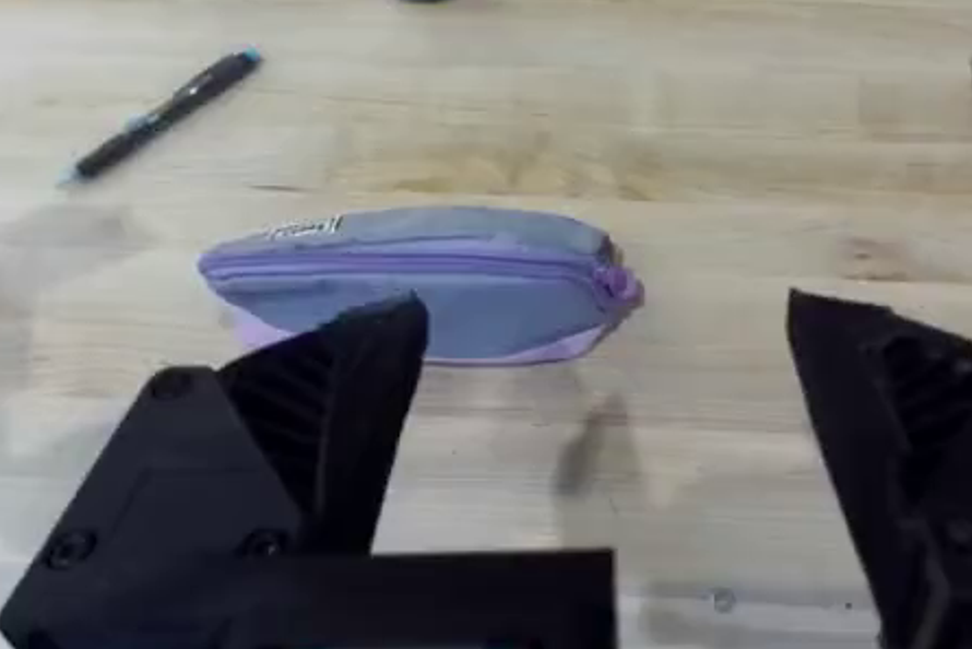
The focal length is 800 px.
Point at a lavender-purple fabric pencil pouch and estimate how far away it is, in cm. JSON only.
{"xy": [520, 282], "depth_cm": 38.5}
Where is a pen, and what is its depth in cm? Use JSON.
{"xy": [234, 66], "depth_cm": 52.4}
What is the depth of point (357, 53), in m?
0.532
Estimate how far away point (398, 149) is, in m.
0.509
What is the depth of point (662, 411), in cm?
45.3
